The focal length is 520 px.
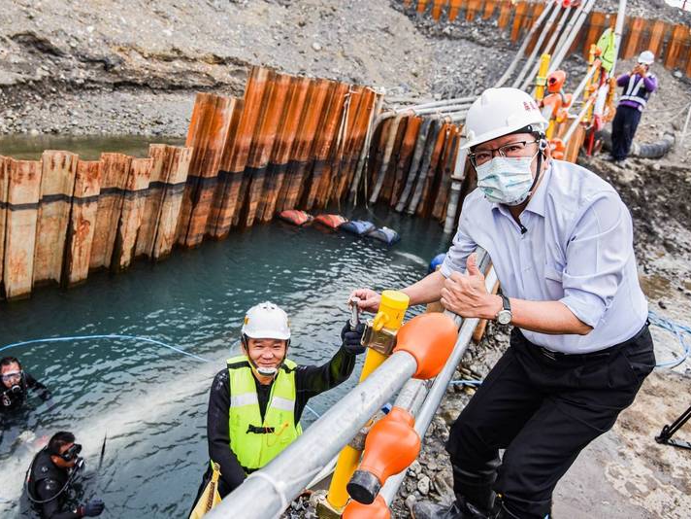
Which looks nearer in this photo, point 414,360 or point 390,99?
point 414,360

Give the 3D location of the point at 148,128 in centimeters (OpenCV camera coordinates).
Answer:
(-641, -424, 1669)

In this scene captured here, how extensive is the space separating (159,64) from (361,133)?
9.11 m

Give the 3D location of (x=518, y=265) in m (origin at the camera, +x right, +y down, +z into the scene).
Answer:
(0.87, 0.03, 2.62)

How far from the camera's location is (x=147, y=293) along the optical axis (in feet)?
27.3

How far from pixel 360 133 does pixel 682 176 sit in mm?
9272

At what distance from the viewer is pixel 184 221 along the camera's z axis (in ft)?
31.8

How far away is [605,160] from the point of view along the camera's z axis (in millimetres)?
14738

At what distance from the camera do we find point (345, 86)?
12.7 metres

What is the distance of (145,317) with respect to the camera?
25.4 ft

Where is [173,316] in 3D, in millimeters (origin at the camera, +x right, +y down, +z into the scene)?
(-2656, 875, 7929)

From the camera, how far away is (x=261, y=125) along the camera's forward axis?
10.5 meters

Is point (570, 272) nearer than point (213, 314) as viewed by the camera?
Yes

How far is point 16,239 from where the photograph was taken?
685 cm

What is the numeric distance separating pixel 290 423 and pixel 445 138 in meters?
11.4

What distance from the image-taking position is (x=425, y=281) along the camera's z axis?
299 cm

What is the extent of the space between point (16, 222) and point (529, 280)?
22.1 feet

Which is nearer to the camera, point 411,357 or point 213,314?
point 411,357

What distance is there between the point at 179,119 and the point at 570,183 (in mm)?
17149

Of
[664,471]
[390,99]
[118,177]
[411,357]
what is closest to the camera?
[411,357]

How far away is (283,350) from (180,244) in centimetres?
680

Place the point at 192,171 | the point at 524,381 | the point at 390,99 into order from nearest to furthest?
1. the point at 524,381
2. the point at 192,171
3. the point at 390,99

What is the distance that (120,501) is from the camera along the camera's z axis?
5034mm
